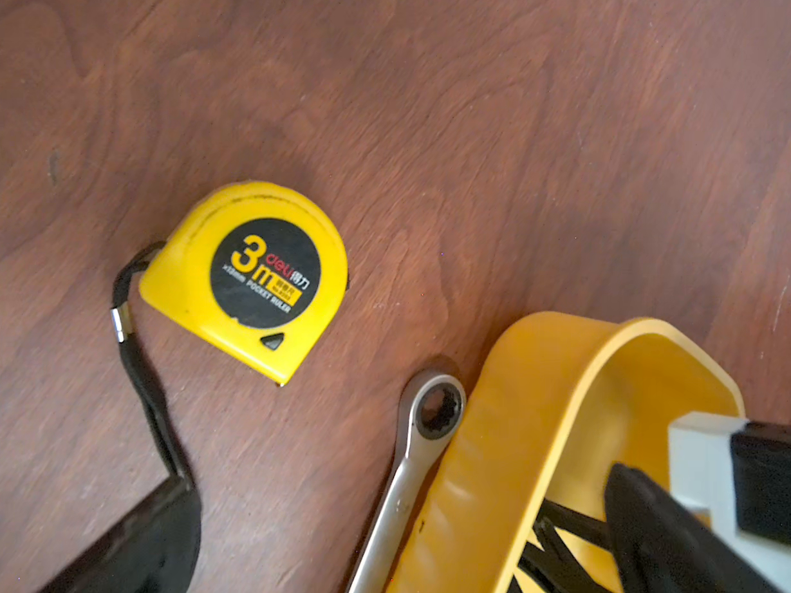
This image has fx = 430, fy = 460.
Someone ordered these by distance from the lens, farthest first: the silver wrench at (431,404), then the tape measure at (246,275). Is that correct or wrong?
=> correct
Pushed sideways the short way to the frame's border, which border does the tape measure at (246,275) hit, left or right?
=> left
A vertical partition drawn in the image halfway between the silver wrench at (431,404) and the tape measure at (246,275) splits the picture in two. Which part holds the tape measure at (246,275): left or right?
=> left
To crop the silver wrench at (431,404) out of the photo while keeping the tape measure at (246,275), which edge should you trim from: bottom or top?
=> bottom
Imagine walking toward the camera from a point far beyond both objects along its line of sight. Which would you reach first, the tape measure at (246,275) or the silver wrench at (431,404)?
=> the silver wrench
